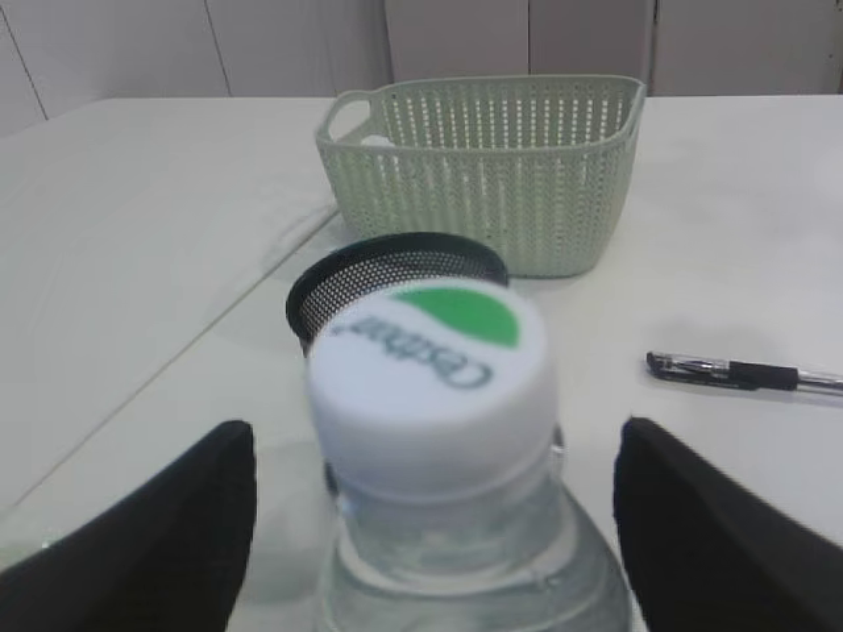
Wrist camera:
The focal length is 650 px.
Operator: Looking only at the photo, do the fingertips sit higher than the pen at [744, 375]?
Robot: No.
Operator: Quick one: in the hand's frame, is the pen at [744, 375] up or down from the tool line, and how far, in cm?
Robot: You'd move 7.6 cm down.
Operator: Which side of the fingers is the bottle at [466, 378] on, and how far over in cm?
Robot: Should be 0.3 cm to the right.
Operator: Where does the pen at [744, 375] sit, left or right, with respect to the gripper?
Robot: Right, as far as I can tell.
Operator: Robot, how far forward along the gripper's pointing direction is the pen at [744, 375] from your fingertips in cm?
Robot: Looks like 17.9 cm.
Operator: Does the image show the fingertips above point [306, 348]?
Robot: No.
